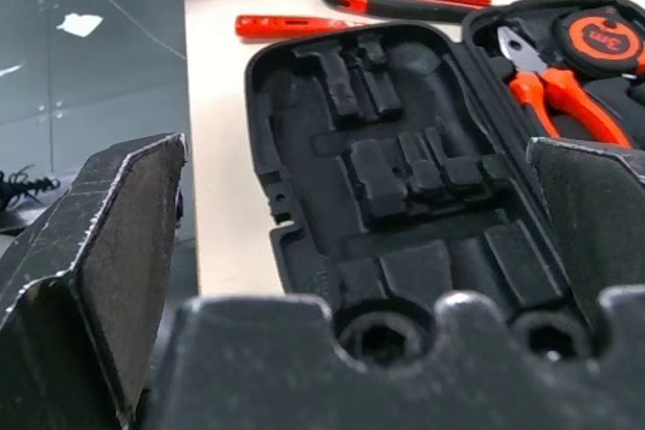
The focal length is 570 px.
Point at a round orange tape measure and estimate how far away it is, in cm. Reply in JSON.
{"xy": [600, 45], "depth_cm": 36.5}
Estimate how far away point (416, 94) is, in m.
0.356
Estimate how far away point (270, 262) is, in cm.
29.7
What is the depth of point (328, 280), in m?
0.269
